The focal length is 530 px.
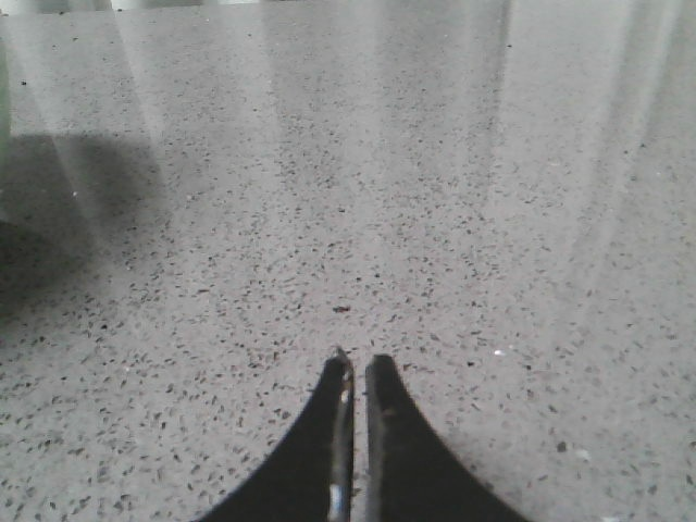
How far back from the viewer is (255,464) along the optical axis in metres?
0.14

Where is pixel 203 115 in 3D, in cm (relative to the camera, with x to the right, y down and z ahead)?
(-9.4, -8.5, 34.0)

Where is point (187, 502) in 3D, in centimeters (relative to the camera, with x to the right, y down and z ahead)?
(-4.2, 6.4, 13.6)

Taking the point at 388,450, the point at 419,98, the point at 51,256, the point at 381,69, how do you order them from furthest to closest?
the point at 381,69 → the point at 419,98 → the point at 51,256 → the point at 388,450

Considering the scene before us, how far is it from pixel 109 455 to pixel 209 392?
0.03m

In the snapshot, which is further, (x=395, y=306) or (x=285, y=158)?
(x=285, y=158)

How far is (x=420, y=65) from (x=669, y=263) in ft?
0.82

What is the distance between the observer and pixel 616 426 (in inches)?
5.81

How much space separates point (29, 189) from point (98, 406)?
161 millimetres

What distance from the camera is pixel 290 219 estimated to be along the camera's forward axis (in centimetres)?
24.0

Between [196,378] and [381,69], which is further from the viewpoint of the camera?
[381,69]

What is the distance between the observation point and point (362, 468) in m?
0.10

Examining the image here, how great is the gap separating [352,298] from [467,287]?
0.04 metres

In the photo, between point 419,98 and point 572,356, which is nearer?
point 572,356

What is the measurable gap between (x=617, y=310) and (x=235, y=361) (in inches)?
5.12

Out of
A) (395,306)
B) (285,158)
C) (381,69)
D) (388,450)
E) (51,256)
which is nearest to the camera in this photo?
(388,450)

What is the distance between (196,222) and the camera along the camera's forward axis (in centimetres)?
24.1

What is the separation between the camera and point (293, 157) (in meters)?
0.29

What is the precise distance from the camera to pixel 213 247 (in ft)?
0.74

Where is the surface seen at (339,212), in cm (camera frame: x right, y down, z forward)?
(-0.6, -1.7, 24.2)

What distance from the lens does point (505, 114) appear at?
31.9cm

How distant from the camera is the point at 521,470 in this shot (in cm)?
13.9

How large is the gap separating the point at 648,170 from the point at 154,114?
0.29 m
